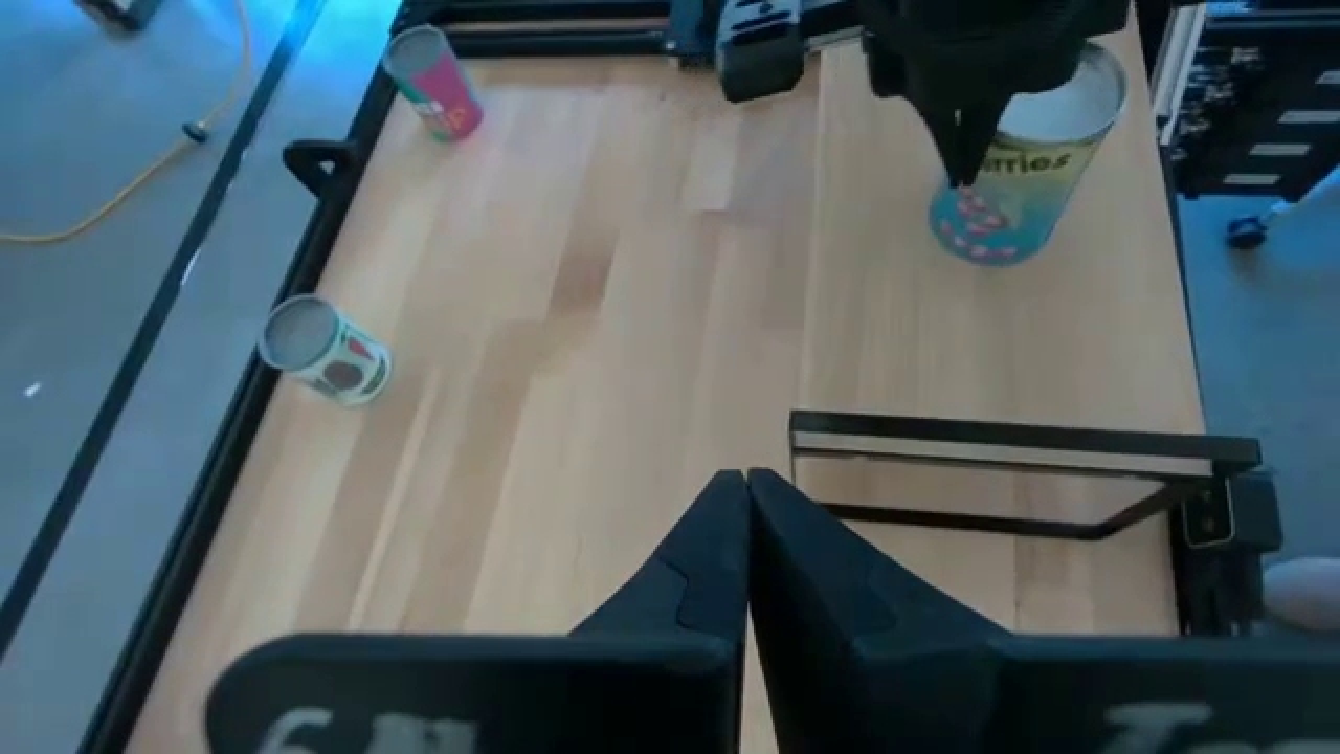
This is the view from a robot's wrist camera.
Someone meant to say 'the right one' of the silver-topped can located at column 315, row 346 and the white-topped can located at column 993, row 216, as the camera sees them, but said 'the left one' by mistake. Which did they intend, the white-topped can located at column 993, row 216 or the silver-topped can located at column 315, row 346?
the white-topped can

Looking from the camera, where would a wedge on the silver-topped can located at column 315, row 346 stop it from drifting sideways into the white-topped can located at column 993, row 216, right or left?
right

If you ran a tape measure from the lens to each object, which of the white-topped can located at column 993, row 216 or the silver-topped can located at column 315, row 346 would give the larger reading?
the silver-topped can

